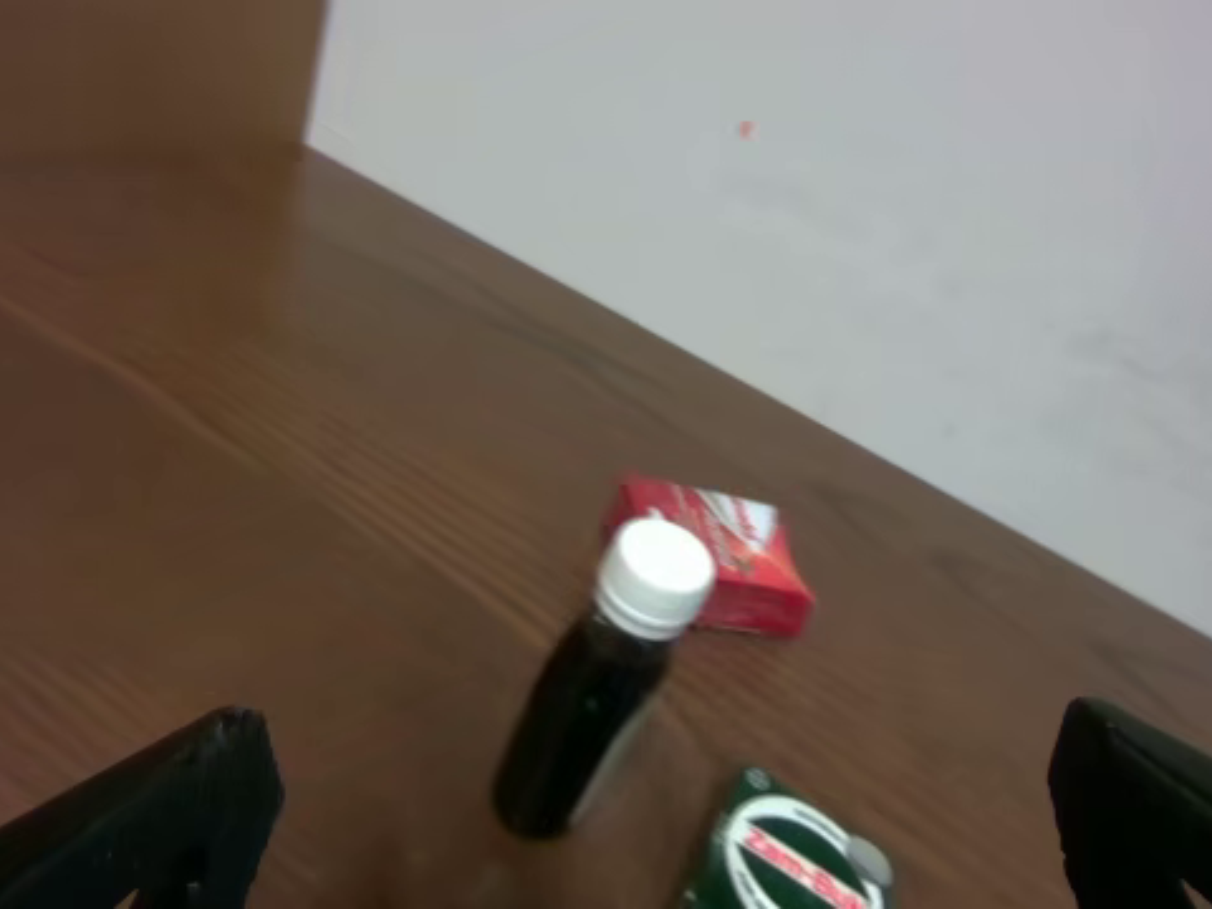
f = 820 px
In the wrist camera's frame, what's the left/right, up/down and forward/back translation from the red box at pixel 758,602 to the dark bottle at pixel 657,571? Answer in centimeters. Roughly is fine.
Left by 5 cm, then up by 4 cm, then back by 16 cm.
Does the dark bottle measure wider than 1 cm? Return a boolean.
True
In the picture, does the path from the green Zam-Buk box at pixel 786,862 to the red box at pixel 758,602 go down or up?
Up.
